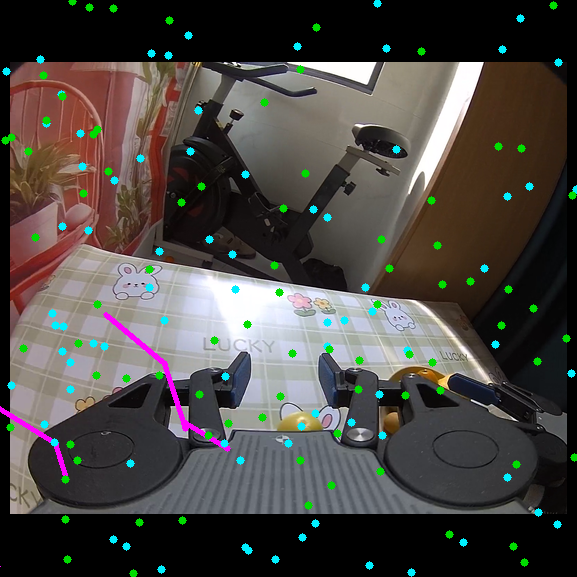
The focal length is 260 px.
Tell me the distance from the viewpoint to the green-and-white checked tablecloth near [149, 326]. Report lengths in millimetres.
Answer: 289
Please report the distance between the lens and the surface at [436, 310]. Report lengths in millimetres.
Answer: 536
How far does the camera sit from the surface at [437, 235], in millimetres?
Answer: 529
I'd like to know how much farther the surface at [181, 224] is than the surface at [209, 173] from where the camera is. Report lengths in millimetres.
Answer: 185
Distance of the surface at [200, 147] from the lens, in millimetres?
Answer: 876
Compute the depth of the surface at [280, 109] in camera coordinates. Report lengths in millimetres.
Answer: 960
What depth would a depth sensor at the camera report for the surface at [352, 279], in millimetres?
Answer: 1245
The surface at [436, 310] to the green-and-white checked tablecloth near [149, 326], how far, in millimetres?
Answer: 579
